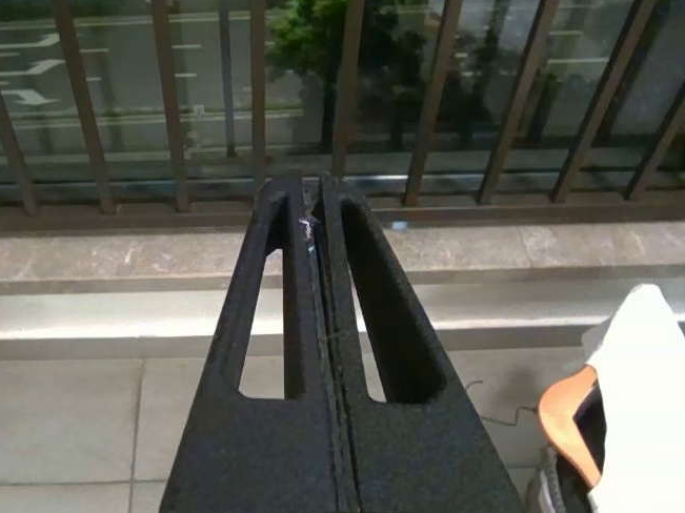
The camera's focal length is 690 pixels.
Given the point at 506,352 and the point at 302,143, return the one farther from the camera.
Answer: The point at 506,352.
Where along the depth axis is the point at 400,201, counting from the camera in millimeters? No need to be exact.
Answer: 1153 mm from the camera.
So is the point at 22,406 further from the camera than 1600 mm, would you say? Write 1 for yes and 0 for no.
Answer: 0
what's the real distance the point at 105,188 to the point at 506,352
Give it in millimeters. No need to be exact.
Answer: The distance is about 806 mm.
How far away from the viewer does the point at 604,171 sit in millimeters? No need to be exact.
Answer: 1209 mm, roughly.
